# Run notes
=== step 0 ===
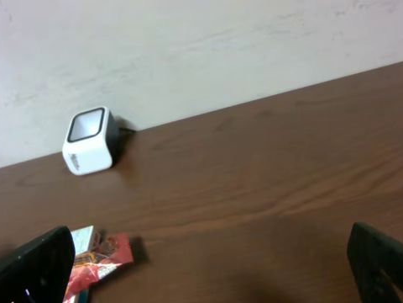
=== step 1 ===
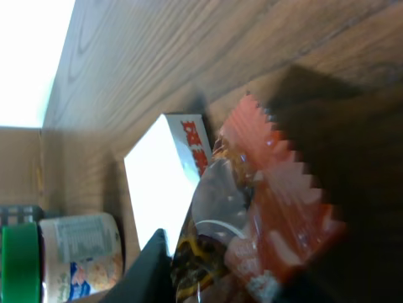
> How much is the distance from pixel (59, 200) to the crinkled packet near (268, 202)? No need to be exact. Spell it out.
five hundred fifty millimetres
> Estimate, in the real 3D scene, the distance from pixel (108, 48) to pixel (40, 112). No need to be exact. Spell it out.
six hundred fifty millimetres
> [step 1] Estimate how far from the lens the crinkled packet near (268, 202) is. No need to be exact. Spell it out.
sixty-five millimetres
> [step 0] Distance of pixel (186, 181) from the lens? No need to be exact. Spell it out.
four hundred fifteen millimetres
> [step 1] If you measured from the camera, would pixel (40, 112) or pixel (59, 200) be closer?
pixel (59, 200)
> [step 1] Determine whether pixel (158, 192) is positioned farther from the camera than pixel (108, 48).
no
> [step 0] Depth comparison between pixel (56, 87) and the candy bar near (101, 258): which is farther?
pixel (56, 87)
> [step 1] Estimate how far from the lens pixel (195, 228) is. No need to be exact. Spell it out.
seventy-six millimetres
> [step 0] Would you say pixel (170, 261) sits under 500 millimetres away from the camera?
yes
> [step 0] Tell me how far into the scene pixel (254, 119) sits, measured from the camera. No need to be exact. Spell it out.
five hundred eighteen millimetres
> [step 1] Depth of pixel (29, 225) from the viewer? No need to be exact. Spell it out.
two hundred fourteen millimetres
